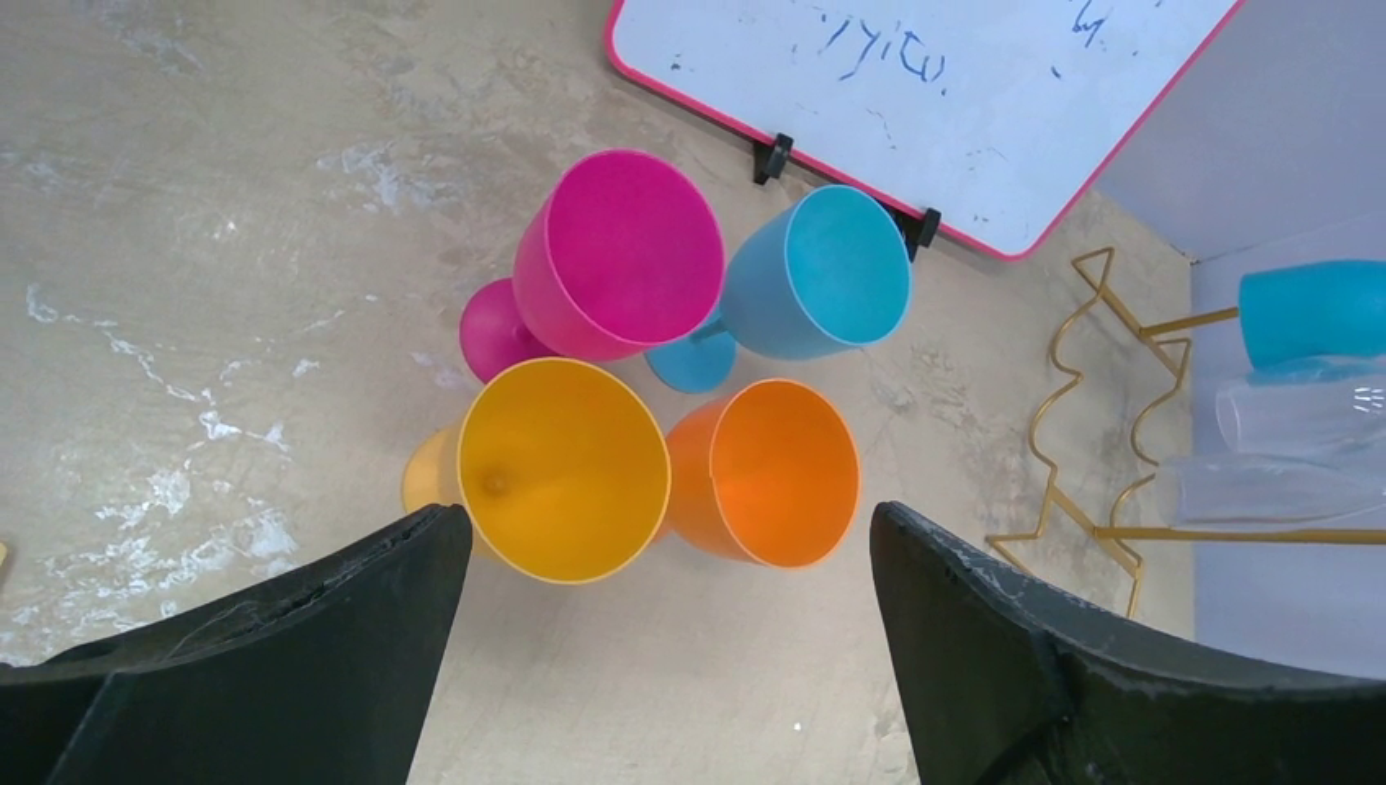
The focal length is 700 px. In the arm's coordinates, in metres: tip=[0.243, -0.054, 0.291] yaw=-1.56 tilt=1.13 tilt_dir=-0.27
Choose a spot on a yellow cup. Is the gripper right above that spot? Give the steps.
Yellow cup: pixel (551, 462)
Spot straight below the gripper: (426, 542)
Gap right in the image ≈ 0.040 m
Gap up in the image ≈ 0.038 m
Image right, in the arm's axes = (cos(yaw), sin(yaw)) = (cos(-1.56), sin(-1.56)) = (0.011, -1.000)
Image up, in the arm's axes = (-sin(yaw), cos(yaw)) = (1.000, 0.011)
Move = gap right * image right + gap up * image up = 0.040 * (0.011, -1.000) + 0.038 * (1.000, 0.011) = (0.038, -0.040) m
New position = tip + move = (0.243, -0.054) + (0.038, -0.040) = (0.281, -0.094) m
Distance to move = sqrt(0.038^2 + (-0.040)^2) = 0.055 m
Lined up (within 0.02 m)? 0.055 >= 0.02, so no
